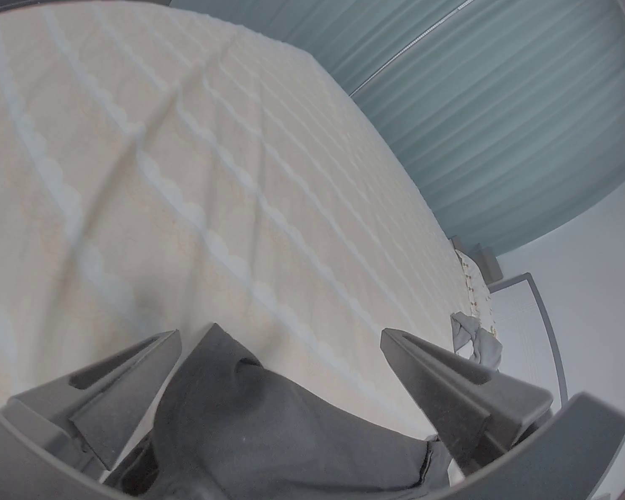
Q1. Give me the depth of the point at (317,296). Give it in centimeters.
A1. 22.4

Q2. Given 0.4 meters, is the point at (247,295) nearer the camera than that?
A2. Yes

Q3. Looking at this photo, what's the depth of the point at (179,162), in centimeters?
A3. 15.6

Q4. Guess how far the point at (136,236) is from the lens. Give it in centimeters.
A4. 11.4

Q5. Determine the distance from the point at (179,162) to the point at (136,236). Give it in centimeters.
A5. 8.0

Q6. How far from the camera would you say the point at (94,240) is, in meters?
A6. 0.092

